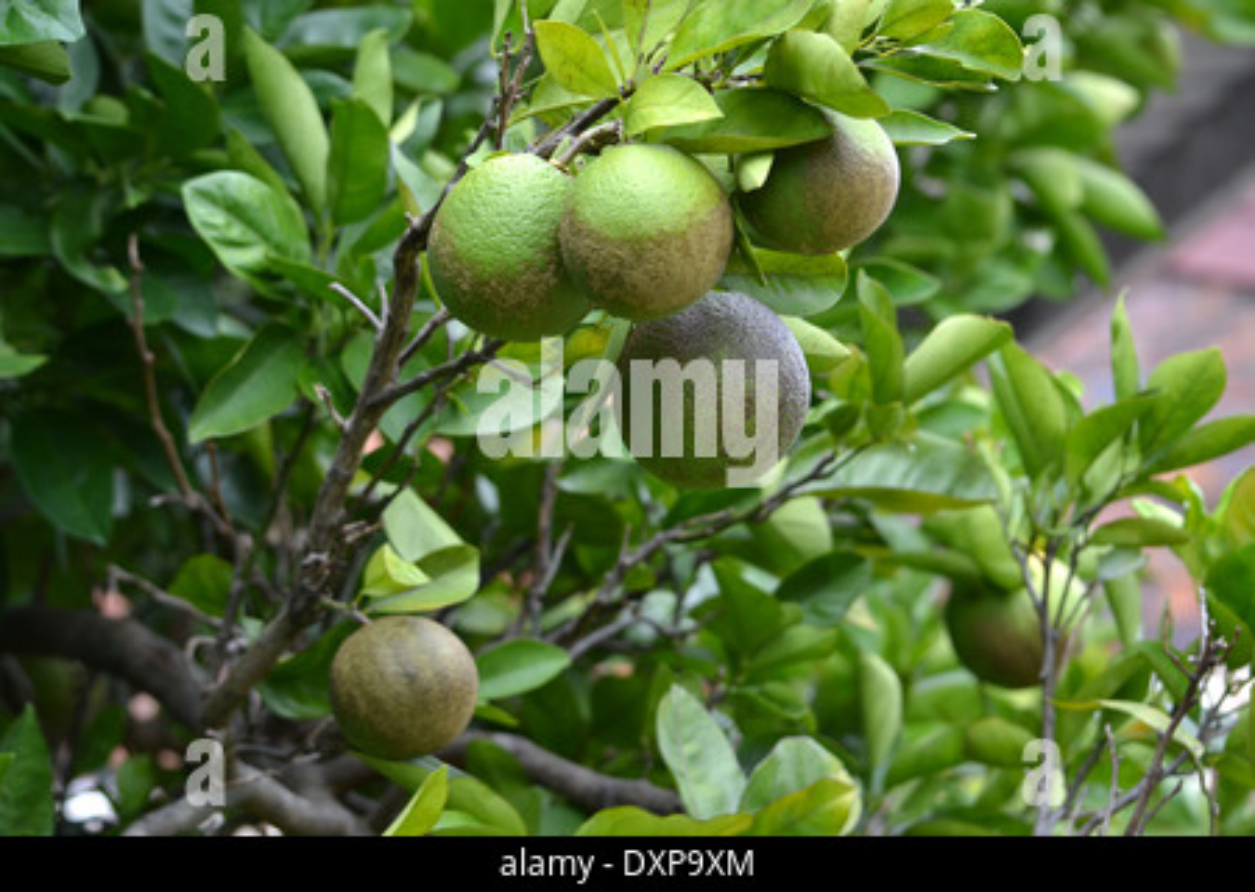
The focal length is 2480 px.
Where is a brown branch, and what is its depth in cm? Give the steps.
Location: (573, 776)
Edge pixels: (453, 745), (681, 809)
Size in pixels = sqrt((681 - 453)^2 + (809 - 745)^2) = 237 px
Physical size: about 10.3 cm
Distance from the camera = focal length * physical size / size in pixels = 2480 * 10.3 / 237 = 107.8 cm
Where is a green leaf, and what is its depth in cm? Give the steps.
Location: (291, 115)
Edge pixels: (249, 29), (324, 207)
Size in pixels = sqrt((324 - 249)^2 + (207 - 29)^2) = 193 px
Physical size: about 8.2 cm
Distance from the camera = focal length * physical size / size in pixels = 2480 * 8.2 / 193 = 105.4 cm
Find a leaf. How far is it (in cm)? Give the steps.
Location: (913, 478)
Edge pixels: (804, 489), (991, 478)
Size in pixels = sqrt((991 - 804)^2 + (489 - 478)^2) = 187 px
Physical size: about 8.1 cm
Distance from the camera = focal length * physical size / size in pixels = 2480 * 8.1 / 187 = 107.4 cm
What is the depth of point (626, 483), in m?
1.117
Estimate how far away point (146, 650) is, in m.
1.155
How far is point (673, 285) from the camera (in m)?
0.776
